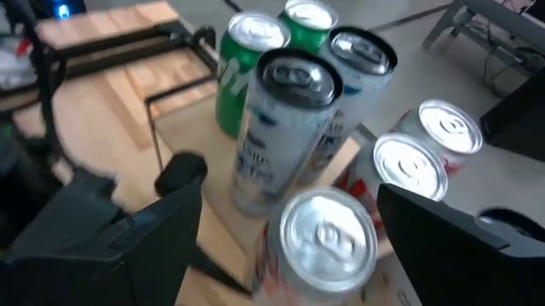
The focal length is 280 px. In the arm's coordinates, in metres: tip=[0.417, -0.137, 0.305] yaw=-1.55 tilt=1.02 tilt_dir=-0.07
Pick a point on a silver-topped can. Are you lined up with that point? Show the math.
Silver-topped can: pixel (328, 234)
Where the gripper would land, going straight down: (278, 235)
Offset right in the image ~ 0.027 m
Offset up in the image ~ 0.002 m
Image right, in the arm's axes = (cos(yaw), sin(yaw)) = (cos(-1.55), sin(-1.55)) = (0.021, -1.000)
Image up, in the arm's axes = (-sin(yaw), cos(yaw)) = (1.000, 0.021)
Move = offset right * image right + offset up * image up = 0.027 * (0.021, -1.000) + 0.002 * (1.000, 0.021) = (0.003, -0.027) m
Goal = tip + move = (0.417, -0.137) + (0.003, -0.027) = (0.420, -0.164) m
Distance to move = sqrt(0.003**2 + (-0.027)**2) = 0.027 m
Lined up (within 0.02 m)? 0.027 >= 0.02, so no
